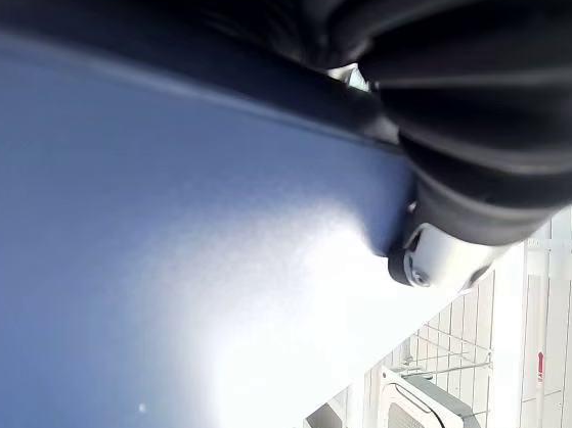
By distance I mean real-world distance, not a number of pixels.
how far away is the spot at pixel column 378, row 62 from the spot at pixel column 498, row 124 approx. 2.5 centimeters
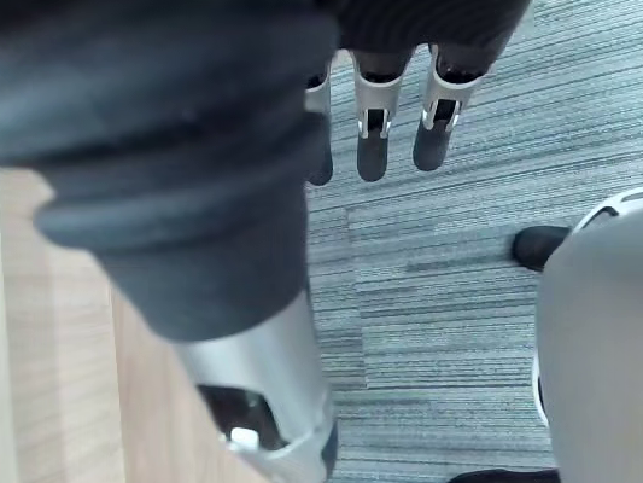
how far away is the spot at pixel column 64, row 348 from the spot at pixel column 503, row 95 approx. 80.5 centimeters
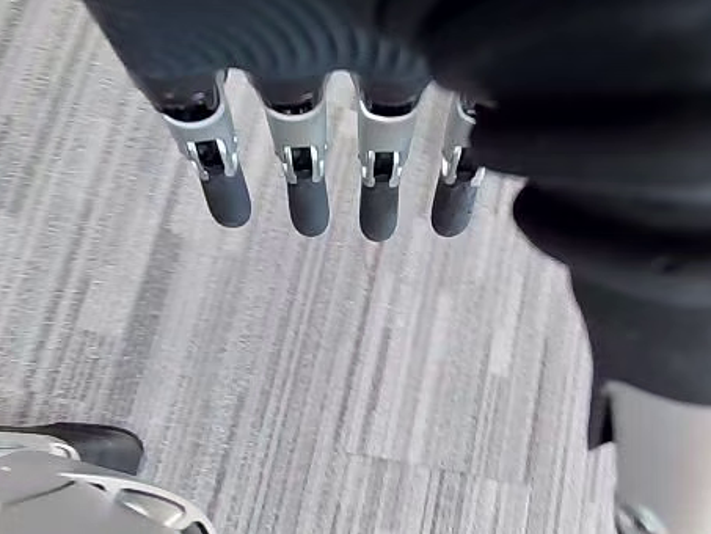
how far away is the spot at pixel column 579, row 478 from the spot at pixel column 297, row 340 approx. 51.2 centimeters
